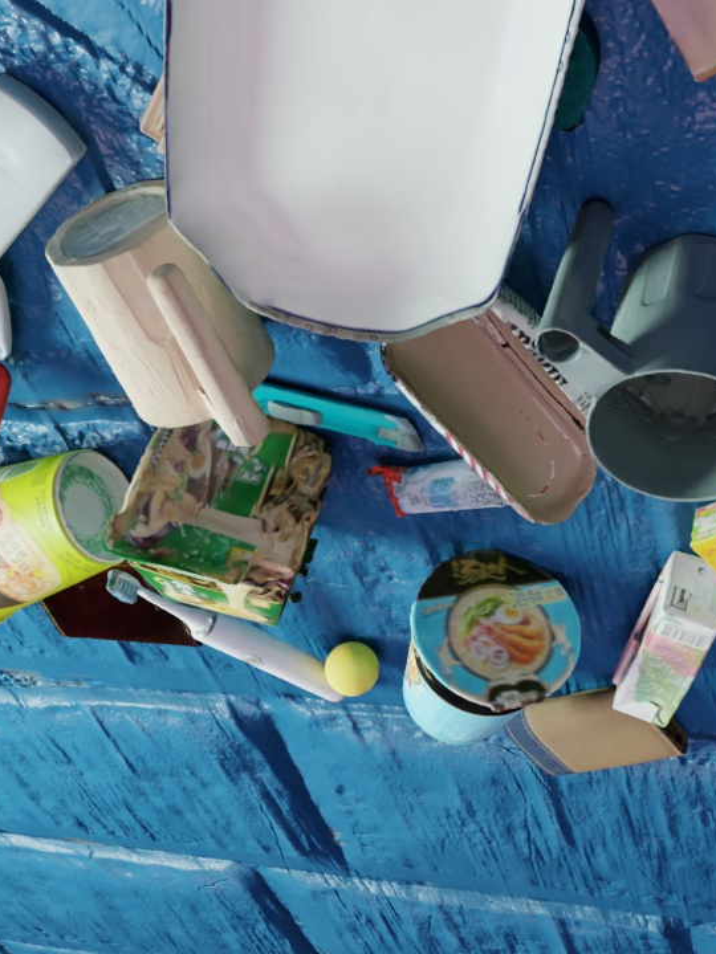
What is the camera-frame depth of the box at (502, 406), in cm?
63.6
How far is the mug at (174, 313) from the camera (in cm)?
62.5
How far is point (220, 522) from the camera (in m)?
0.708
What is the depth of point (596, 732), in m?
0.887
